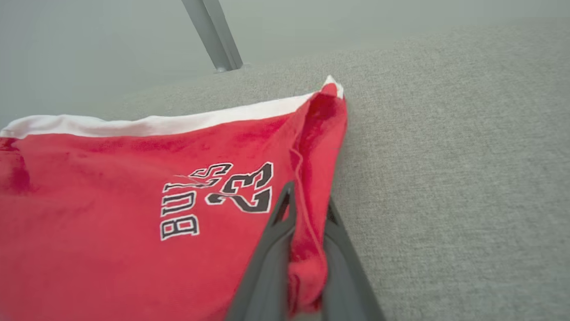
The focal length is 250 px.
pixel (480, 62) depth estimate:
7.8in
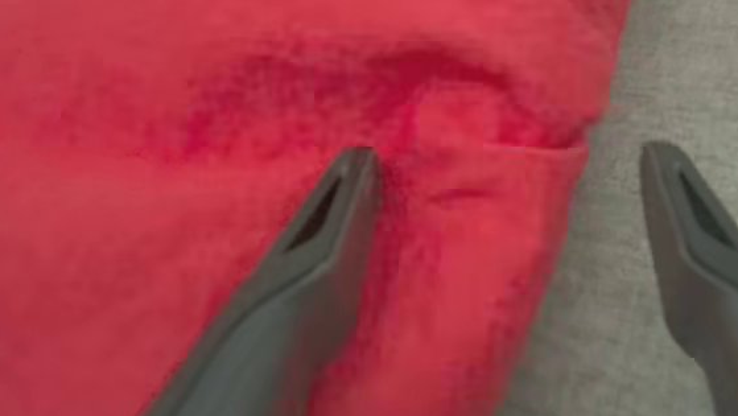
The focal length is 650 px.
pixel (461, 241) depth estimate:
3.8in
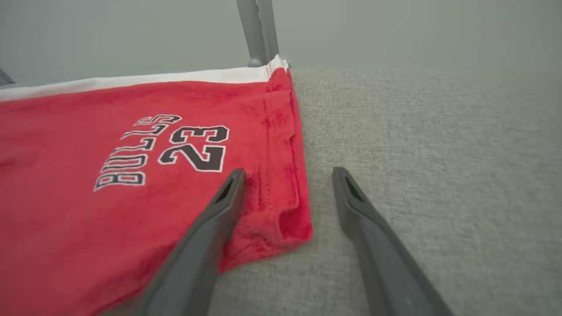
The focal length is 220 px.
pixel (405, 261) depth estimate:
2.4in
